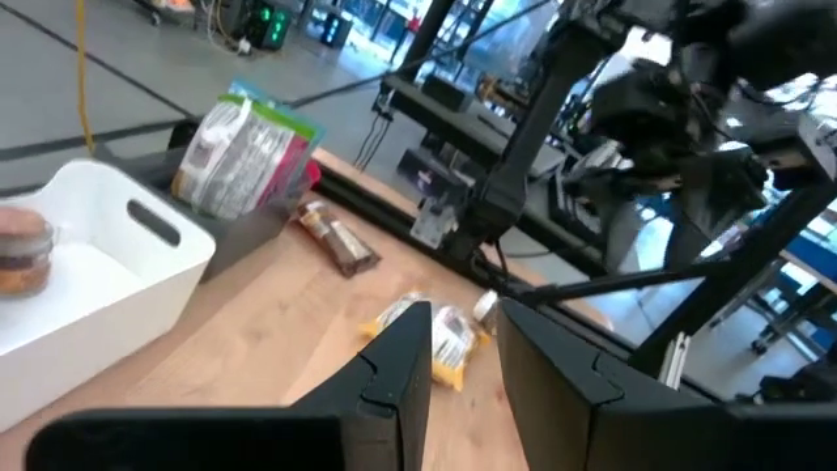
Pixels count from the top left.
1. Suppose a sheet of paper hides the photo's left half. Would most of the spice jar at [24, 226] be hidden?
Yes
2. Dragging the spice jar to the right in the image: toward the centre or away from the centre?
Toward the centre
3. If this image were displayed mirrored, would the part of the white plastic bin at [109, 305] show up on the right or left half?
Right
